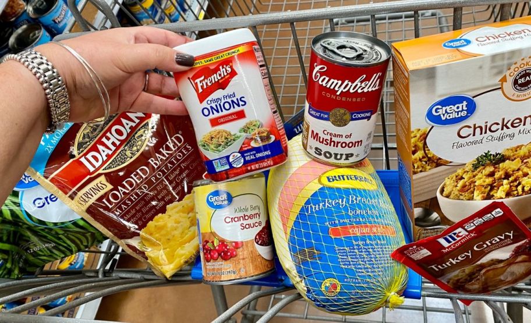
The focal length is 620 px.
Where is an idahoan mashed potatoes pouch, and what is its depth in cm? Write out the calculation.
Location: (129, 181)
Edge pixels: (57, 131), (197, 239)
Span in pixels = sqrt((197 - 57)^2 + (239 - 131)^2) = 177 px
Actual span: about 17.6 cm
Depth = focal length * actual span / span in pixels = 620 * 17.6 / 177 = 61.6 cm
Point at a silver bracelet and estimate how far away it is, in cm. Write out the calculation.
Location: (95, 80)
Edge pixels: (57, 41), (110, 113)
Span in pixels = sqrt((110 - 57)^2 + (113 - 41)^2) = 89 px
Actual span: about 7.8 cm
Depth = focal length * actual span / span in pixels = 620 * 7.8 / 89 = 54.3 cm
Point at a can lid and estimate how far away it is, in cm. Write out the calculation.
Location: (350, 48)
Edge pixels: (311, 43), (390, 53)
Span in pixels = sqrt((390 - 311)^2 + (53 - 43)^2) = 80 px
Actual span: about 6.3 cm
Depth = focal length * actual span / span in pixels = 620 * 6.3 / 80 = 48.8 cm
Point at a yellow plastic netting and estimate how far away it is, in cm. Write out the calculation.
Location: (335, 233)
Edge pixels: (290, 141), (377, 308)
Span in pixels = sqrt((377 - 290)^2 + (308 - 141)^2) = 188 px
Actual span: about 15.9 cm
Depth = focal length * actual span / span in pixels = 620 * 15.9 / 188 = 52.4 cm
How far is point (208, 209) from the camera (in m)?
0.554
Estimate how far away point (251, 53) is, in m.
0.510
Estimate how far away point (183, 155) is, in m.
0.626
